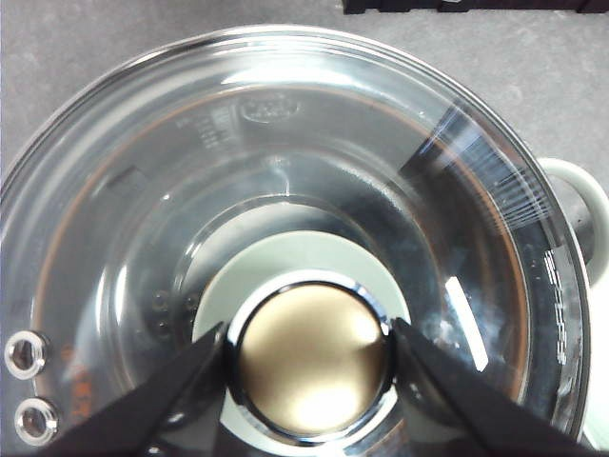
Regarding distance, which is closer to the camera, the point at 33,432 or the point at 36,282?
the point at 33,432

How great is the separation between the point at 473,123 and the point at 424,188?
0.143 feet

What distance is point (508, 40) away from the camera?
13.30 inches

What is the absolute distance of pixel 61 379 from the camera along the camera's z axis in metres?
0.157

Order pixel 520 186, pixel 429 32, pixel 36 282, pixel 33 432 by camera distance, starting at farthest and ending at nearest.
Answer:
pixel 429 32, pixel 520 186, pixel 36 282, pixel 33 432

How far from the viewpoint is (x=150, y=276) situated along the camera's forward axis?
22.4cm

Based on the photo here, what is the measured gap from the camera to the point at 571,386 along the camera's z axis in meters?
0.179

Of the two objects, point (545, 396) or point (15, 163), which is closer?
point (15, 163)

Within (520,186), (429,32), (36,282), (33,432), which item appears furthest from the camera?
(429,32)

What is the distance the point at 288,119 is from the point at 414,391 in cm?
13.9

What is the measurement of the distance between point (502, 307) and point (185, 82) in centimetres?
17.1

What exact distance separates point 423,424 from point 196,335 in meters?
0.074

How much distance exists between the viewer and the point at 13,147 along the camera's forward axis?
0.296 meters

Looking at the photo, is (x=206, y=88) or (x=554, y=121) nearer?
(x=206, y=88)

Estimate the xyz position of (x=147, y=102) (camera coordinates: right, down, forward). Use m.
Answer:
(-0.068, -0.050, 0.173)

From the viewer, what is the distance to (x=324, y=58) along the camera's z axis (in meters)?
0.181

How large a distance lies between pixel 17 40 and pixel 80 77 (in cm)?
5.2

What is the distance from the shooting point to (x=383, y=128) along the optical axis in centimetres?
20.0

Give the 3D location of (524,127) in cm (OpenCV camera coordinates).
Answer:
(15.9, -7.7, 33.3)

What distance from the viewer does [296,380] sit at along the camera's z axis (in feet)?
0.357

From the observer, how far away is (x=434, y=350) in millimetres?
95

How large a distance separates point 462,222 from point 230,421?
13.9 cm

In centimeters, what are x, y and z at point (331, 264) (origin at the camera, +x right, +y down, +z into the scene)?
(0.5, 1.1, 13.5)
